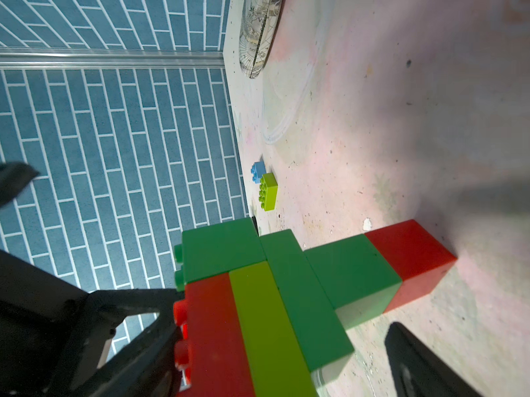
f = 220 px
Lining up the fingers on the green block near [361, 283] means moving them thirty-six millimetres to the right and eleven millimetres up.
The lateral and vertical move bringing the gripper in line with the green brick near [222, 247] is thirty millimetres to the left and twenty-two millimetres up.
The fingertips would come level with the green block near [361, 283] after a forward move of sixteen millimetres.
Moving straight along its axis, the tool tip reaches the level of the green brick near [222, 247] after twenty-six millimetres.
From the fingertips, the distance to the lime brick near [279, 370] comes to twenty millimetres.
